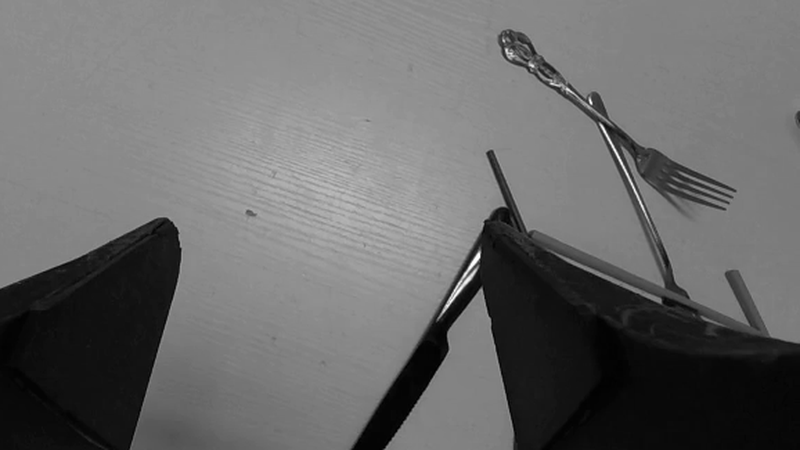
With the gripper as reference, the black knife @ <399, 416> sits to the right.
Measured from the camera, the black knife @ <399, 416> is 34.0 centimeters away.
